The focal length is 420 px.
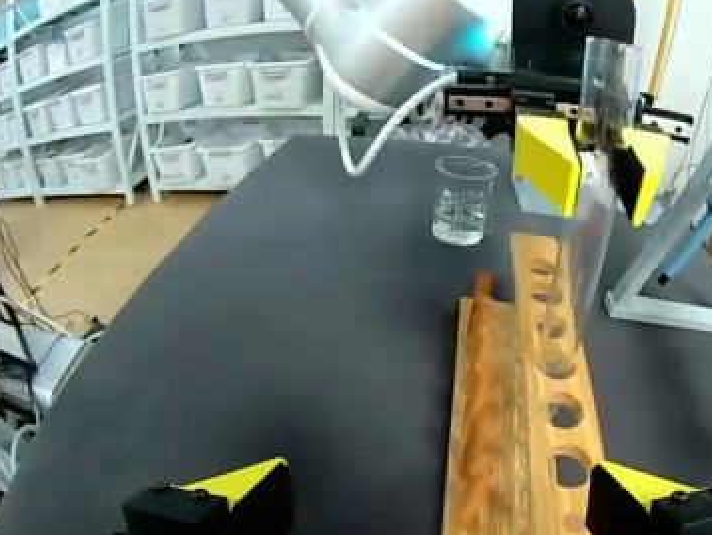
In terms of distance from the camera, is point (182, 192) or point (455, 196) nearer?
point (455, 196)

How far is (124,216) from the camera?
2.262m

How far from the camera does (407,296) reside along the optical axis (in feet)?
1.229

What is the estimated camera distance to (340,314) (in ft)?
1.173

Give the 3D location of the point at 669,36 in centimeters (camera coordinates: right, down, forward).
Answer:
(129.7, -111.0, 128.7)

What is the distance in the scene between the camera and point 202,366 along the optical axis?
1.028ft

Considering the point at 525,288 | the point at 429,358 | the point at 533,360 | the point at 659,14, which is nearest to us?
the point at 533,360

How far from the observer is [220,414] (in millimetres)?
275

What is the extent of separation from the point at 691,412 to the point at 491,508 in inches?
7.74

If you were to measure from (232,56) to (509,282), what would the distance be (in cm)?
243.2

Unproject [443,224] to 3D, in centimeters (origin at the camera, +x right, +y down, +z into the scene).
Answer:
(9.2, -4.7, 44.2)

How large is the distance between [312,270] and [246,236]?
0.109m

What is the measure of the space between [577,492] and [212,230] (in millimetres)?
462

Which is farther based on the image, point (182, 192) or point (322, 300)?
point (182, 192)

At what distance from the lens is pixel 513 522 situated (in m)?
0.188

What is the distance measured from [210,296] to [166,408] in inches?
5.08

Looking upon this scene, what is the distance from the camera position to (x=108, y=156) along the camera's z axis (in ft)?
7.441

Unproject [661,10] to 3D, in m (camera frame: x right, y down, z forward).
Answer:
(1.501, -1.476, 1.507)

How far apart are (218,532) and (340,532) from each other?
0.161 metres

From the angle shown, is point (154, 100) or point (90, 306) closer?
point (90, 306)

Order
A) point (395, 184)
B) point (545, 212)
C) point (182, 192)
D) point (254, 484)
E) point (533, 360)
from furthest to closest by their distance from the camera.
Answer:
point (182, 192)
point (395, 184)
point (545, 212)
point (533, 360)
point (254, 484)

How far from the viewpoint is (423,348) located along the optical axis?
1.051 feet

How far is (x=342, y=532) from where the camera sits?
0.665 ft
